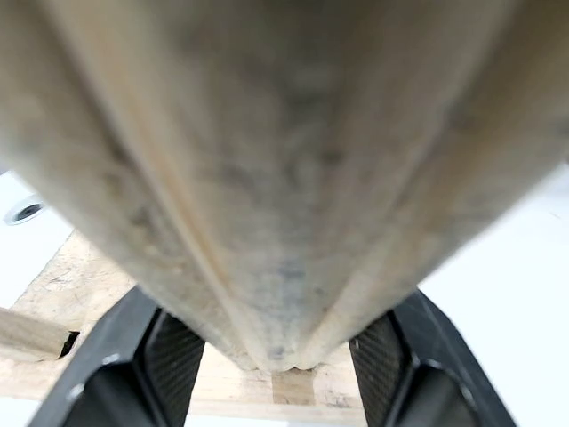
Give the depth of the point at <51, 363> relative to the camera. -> The point at <51, 363> has a depth from the camera of 0.141 meters.
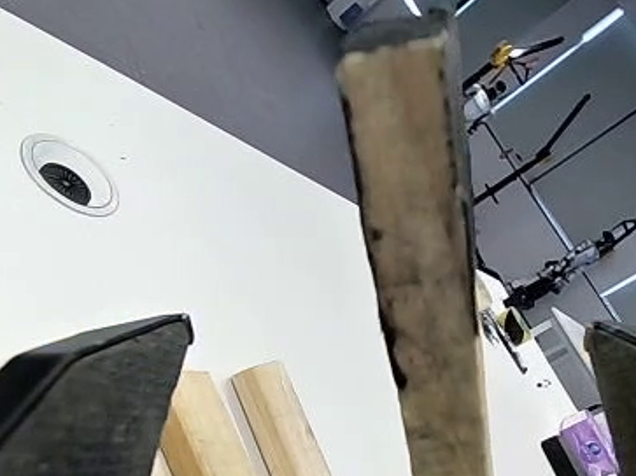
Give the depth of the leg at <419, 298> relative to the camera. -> The leg at <419, 298> has a depth from the camera of 0.062 meters.
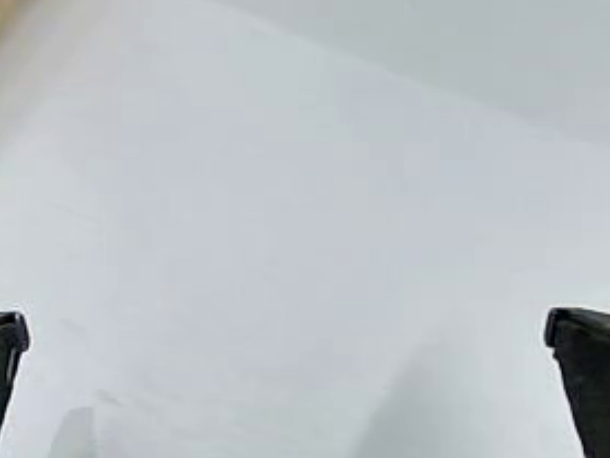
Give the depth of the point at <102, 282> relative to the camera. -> The point at <102, 282> has a depth from the camera of 0.120 meters.
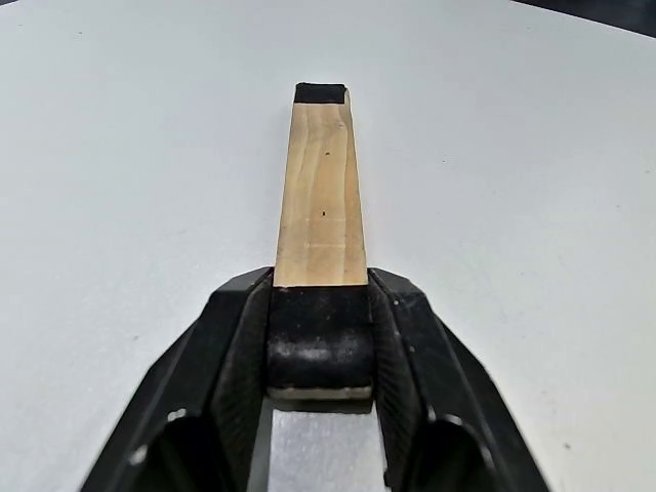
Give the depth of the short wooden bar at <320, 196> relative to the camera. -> The short wooden bar at <320, 196> has a depth from the camera of 0.112 meters.
